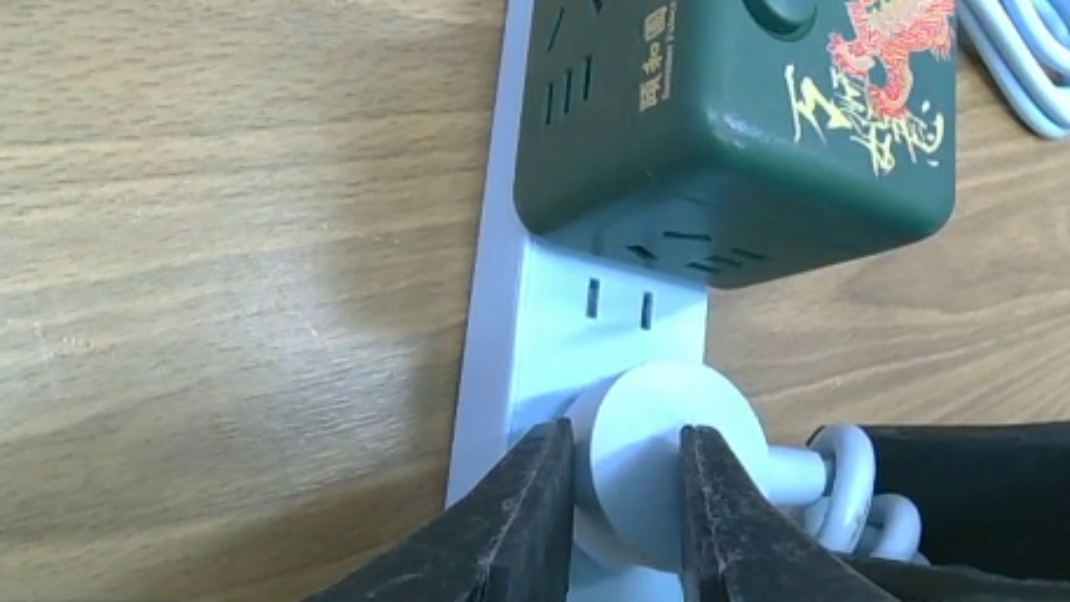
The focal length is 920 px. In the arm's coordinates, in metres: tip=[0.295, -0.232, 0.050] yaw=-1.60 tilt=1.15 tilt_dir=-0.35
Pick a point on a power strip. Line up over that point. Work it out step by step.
Power strip: pixel (558, 319)
Going straight down, the gripper lands at: (625, 443)
Error right in the picture ≈ 0.001 m
Error up in the picture ≈ 0.024 m
Picture right, in the arm's axes = (cos(yaw), sin(yaw)) = (cos(-1.60), sin(-1.60)) = (-0.029, -1.000)
Picture up, in the arm's axes = (-sin(yaw), cos(yaw)) = (1.000, -0.029)
Move = error right · picture right + error up · picture up = 0.001 · (-0.029, -1.000) + 0.024 · (1.000, -0.029) = (0.024, -0.002) m
Target = tip + move = (0.295, -0.232) + (0.024, -0.002) = (0.319, -0.234) m
Length of the move = √(0.024² + (-0.002)²) = 0.024 m
Already lined up (within 0.02 m)? 0.024 ≥ 0.02, so no
